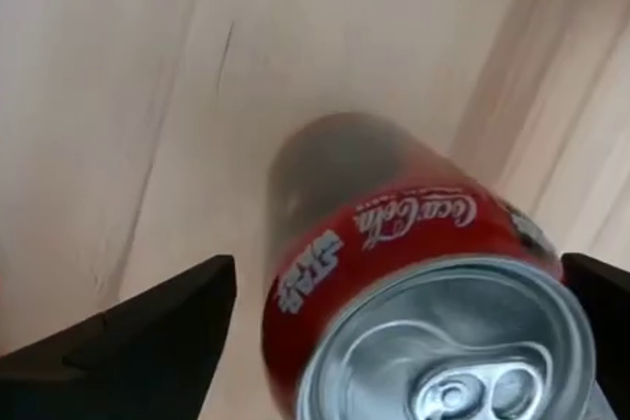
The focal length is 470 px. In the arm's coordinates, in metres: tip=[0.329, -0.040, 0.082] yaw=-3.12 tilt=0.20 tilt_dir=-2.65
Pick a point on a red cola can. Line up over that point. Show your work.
Red cola can: pixel (434, 332)
Going straight down, the gripper lands at: (405, 269)
Error right in the image ~ -0.002 m
Error up in the image ~ -0.001 m
Image right, in the arm's axes = (cos(yaw), sin(yaw)) = (cos(-3.12), sin(-3.12)) = (-1.000, -0.022)
Image up, in the arm's axes = (-sin(yaw), cos(yaw)) = (0.022, -1.000)
Move = error right * image right + error up * image up = -0.002 * (-1.000, -0.022) + (-0.001) * (0.022, -1.000) = (0.002, 0.001) m
Goal = tip + move = (0.329, -0.040) + (0.002, 0.001) = (0.331, -0.039) m
Distance to move = sqrt(0.002**2 + 0.001**2) = 0.002 m
Lined up to begin with (within 0.02 m)? 0.002 < 0.02, so yes
